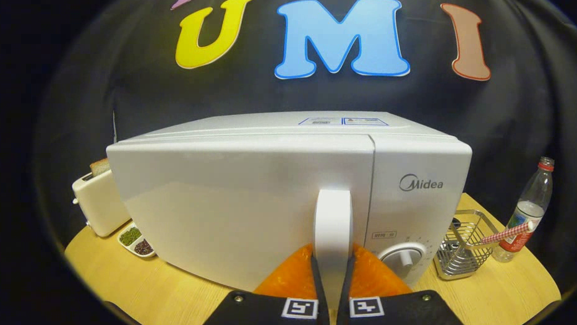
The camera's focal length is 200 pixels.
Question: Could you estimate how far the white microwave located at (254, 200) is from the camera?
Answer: 13.8 centimetres

